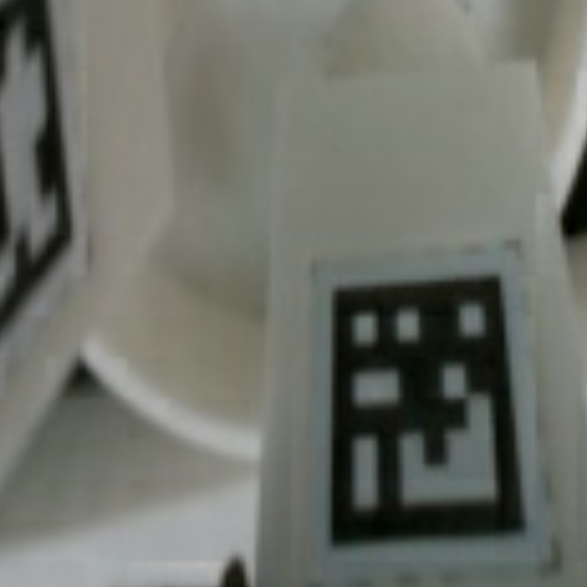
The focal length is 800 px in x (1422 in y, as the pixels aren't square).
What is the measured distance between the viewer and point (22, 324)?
3.95 inches

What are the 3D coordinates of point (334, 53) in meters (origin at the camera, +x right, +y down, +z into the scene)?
(0.007, -0.023, 0.138)

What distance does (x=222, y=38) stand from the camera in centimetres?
14.3

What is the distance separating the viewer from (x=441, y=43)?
0.428 feet

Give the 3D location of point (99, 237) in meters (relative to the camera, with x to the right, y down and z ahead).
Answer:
(-0.026, -0.004, 0.112)

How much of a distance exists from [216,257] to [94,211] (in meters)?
0.044

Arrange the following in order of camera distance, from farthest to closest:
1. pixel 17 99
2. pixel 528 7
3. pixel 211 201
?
pixel 211 201, pixel 528 7, pixel 17 99

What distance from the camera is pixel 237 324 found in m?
0.153

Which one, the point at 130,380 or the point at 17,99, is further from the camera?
the point at 130,380

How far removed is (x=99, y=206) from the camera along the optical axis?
0.368 feet

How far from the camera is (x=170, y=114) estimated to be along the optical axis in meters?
0.148

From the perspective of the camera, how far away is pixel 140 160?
4.72 inches

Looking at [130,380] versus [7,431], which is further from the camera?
[130,380]

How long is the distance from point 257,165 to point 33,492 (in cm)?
5.6

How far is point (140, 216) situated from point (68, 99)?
0.018m

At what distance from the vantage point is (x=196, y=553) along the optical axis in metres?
0.148

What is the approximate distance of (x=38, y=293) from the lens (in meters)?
0.103

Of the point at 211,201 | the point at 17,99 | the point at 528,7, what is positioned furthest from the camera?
the point at 211,201

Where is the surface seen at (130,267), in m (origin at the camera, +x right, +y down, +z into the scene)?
(-0.023, -0.002, 0.119)

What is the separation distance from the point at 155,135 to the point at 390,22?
0.129ft

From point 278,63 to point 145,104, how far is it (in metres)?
0.030

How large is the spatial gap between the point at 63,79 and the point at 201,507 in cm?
5.6
